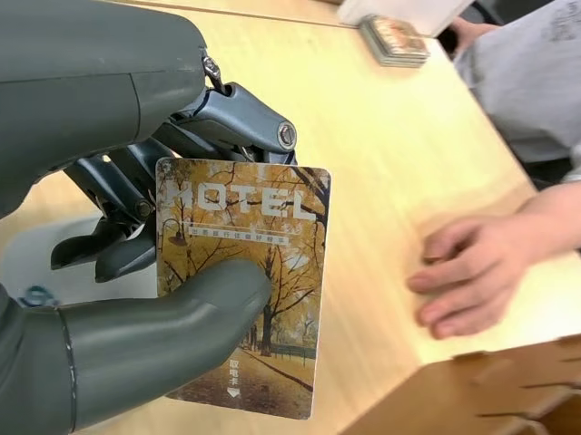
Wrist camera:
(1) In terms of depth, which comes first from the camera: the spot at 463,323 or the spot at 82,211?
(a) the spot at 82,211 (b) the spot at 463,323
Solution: (a) the spot at 82,211
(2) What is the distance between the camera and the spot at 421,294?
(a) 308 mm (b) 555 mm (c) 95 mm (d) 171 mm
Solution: (a) 308 mm
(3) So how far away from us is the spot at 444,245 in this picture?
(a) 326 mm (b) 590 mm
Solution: (a) 326 mm
